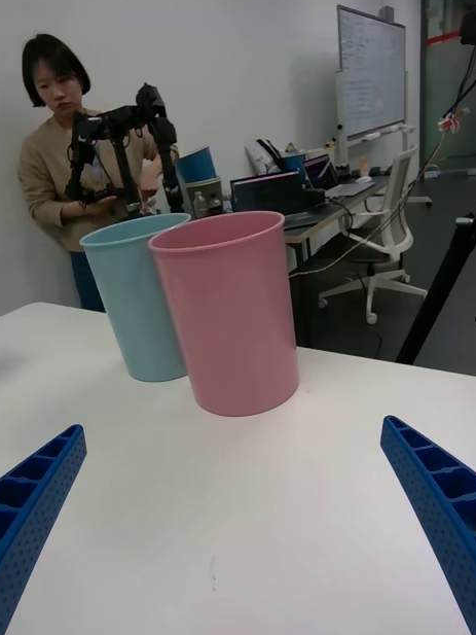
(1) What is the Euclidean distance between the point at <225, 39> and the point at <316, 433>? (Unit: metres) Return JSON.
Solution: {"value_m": 2.526}
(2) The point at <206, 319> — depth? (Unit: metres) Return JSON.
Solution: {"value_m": 0.444}
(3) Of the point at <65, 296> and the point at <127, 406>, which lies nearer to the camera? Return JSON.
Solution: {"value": "point at <127, 406>"}
